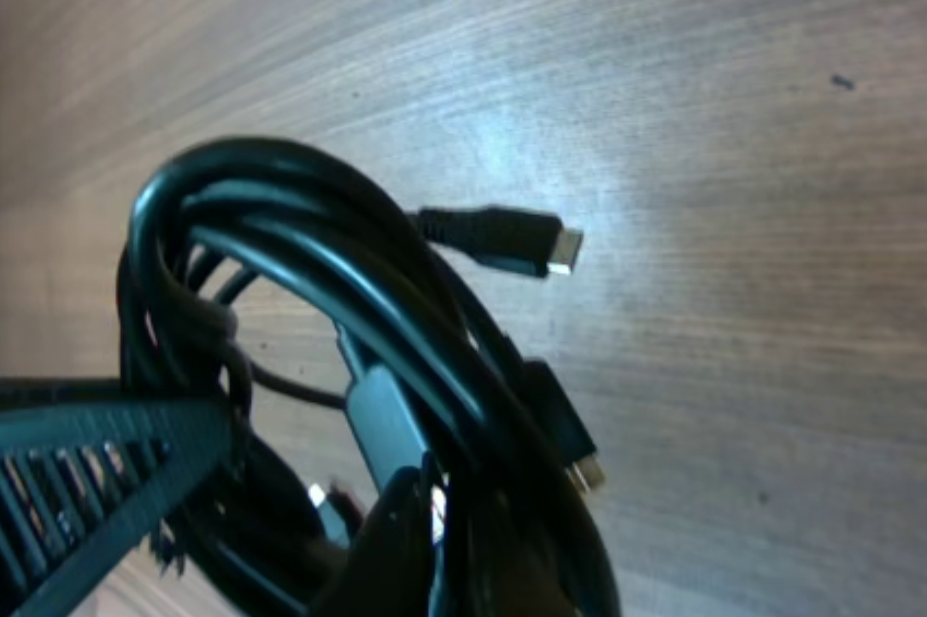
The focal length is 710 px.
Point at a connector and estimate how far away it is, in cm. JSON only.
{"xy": [519, 241], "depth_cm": 16.6}
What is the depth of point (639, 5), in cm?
25.2
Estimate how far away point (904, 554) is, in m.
0.201
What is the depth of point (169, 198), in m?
0.116
